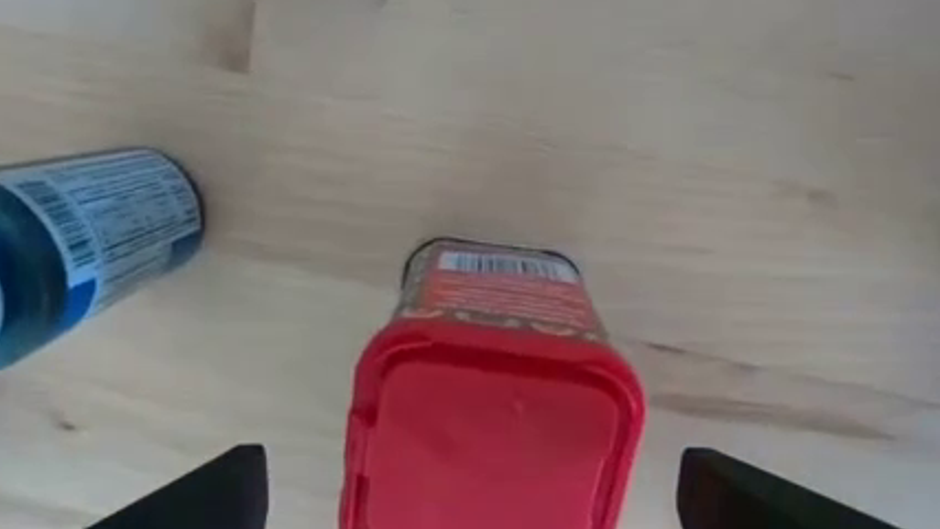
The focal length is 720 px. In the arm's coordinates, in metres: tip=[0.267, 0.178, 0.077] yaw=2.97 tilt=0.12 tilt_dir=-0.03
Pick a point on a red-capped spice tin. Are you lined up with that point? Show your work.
Red-capped spice tin: at (496, 415)
Spot straight below the gripper: (484, 454)
Error right in the image: about 0.002 m
Error up in the image: about 0.007 m
Image right, in the arm's axes = (cos(yaw), sin(yaw)) = (cos(2.97), sin(2.97)) = (-0.985, 0.171)
Image up, in the arm's axes = (-sin(yaw), cos(yaw)) = (-0.171, -0.985)
Move = error right * image right + error up * image up = 0.002 * (-0.985, 0.171) + 0.007 * (-0.171, -0.985) = (-0.003, -0.007) m
New position = tip + move = (0.267, 0.178) + (-0.003, -0.007) = (0.264, 0.171) m
Distance to move = sqrt((-0.003)^2 + (-0.007)^2) = 0.008 m
Lined up (within 0.02 m)? 0.008 < 0.02, so yes
